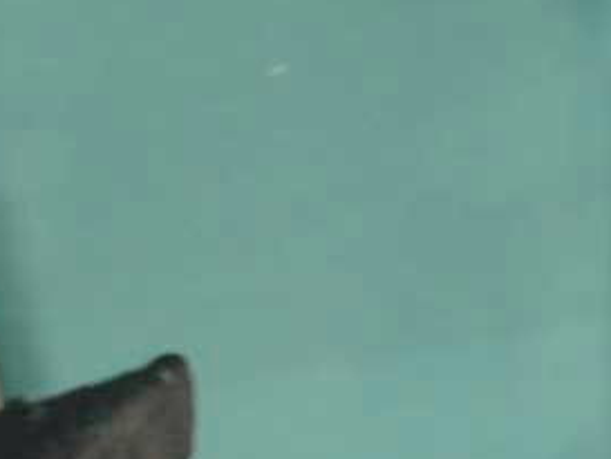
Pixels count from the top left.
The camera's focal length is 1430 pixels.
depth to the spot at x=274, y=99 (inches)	16
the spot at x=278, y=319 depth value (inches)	17
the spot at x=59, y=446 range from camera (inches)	5
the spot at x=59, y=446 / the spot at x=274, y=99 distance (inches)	11
